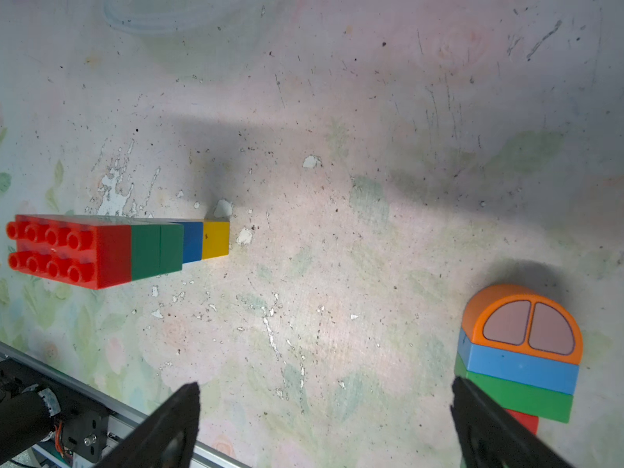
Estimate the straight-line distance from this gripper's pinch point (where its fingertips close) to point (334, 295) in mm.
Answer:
148

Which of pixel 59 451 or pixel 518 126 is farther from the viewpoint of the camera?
pixel 59 451

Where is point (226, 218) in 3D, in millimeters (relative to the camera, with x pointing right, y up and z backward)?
(-87, 14, -271)

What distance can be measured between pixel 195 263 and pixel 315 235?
0.138 meters

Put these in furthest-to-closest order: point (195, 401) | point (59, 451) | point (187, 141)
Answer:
point (59, 451)
point (187, 141)
point (195, 401)

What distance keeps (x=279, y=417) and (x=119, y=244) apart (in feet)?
0.704

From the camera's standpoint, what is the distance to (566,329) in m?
0.162

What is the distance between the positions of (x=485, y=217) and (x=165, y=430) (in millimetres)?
227

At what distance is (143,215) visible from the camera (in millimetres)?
304

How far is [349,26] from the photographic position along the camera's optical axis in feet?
0.750

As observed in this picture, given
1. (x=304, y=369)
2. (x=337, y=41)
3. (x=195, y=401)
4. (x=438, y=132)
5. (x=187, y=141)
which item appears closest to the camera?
(x=195, y=401)

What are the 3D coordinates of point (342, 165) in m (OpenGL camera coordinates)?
(0.028, 0.056, -0.234)

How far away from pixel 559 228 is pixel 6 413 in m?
0.586

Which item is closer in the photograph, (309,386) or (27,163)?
(309,386)

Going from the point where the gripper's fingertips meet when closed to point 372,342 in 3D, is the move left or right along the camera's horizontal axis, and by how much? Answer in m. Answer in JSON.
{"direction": "right", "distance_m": 0.051}

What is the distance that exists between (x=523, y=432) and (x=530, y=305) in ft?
0.448

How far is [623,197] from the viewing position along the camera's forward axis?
176 mm

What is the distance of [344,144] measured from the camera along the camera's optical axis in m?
0.233

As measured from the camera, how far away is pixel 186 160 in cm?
28.3

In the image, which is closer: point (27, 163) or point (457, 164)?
point (457, 164)

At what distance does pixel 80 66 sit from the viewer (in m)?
0.324

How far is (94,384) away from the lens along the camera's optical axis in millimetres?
341

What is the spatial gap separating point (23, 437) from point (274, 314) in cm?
34.1

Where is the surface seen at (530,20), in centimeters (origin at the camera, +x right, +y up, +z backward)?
(15.7, 14.3, -19.0)

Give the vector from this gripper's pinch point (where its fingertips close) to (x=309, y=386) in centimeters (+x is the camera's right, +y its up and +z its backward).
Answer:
(-0.5, -8.4, -15.8)

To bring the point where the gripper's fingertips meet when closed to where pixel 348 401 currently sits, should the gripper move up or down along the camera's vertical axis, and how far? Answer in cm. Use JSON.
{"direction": "down", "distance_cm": 9.1}

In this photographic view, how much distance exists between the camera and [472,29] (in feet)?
0.660
